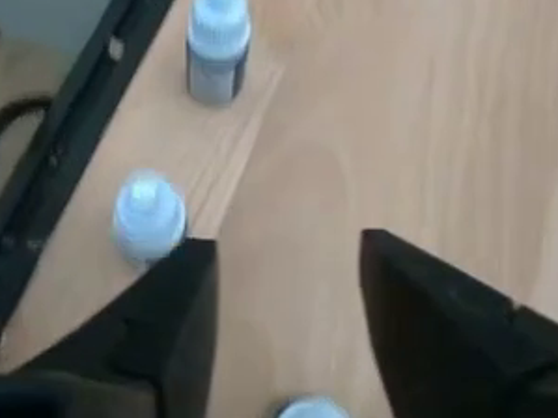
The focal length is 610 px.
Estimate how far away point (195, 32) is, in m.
0.167
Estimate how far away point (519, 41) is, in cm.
21.2
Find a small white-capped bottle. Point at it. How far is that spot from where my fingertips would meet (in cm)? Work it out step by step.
Where the fingertips would meet: pixel (291, 250), depth ≈ 10.9 cm
Small white-capped bottle: pixel (219, 21), depth ≈ 16.1 cm
Forward = object depth - fingertip depth = 16.1 - 10.9 = 5.2 cm
Right of the fingertips ≈ -1.4 cm
Down from the fingertips ≈ -5.2 cm
Straight-line distance = √(forward² + right² + down²) = √(5.2² + (-1.4)² + (-5.2)²) = 7.5 cm
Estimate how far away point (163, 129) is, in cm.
19.0
